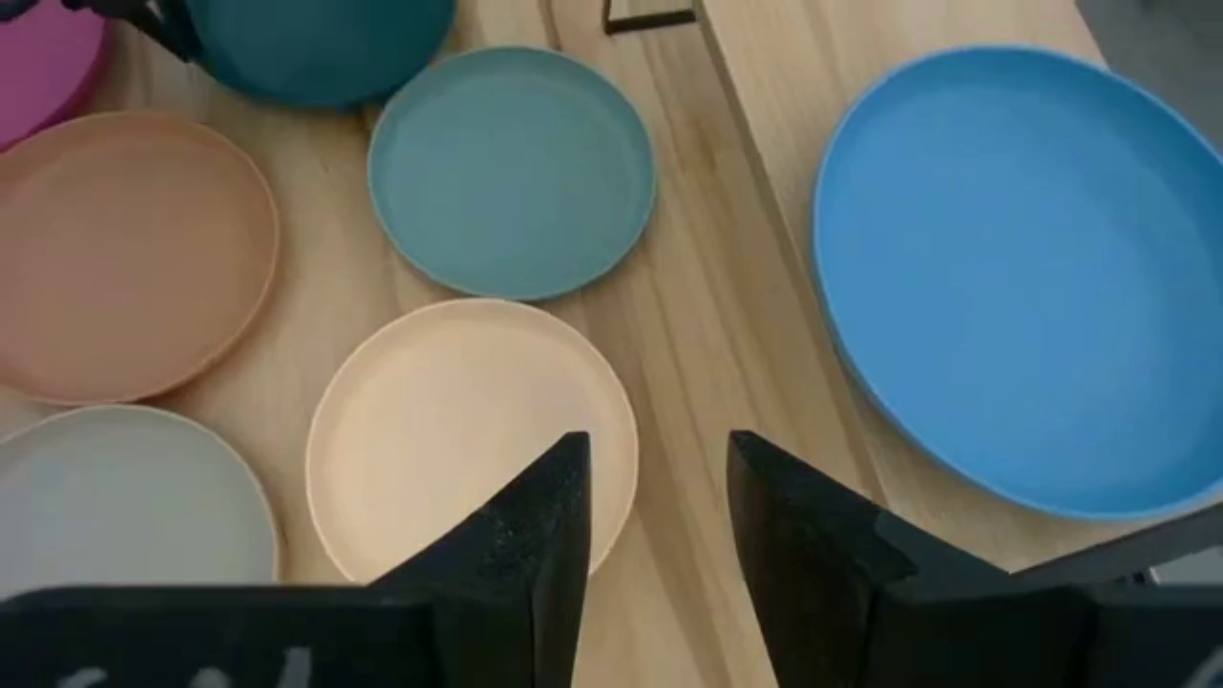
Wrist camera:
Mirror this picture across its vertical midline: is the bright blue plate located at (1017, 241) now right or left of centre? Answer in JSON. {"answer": "left"}
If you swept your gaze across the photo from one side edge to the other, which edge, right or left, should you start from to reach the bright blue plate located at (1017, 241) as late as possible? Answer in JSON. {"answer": "left"}
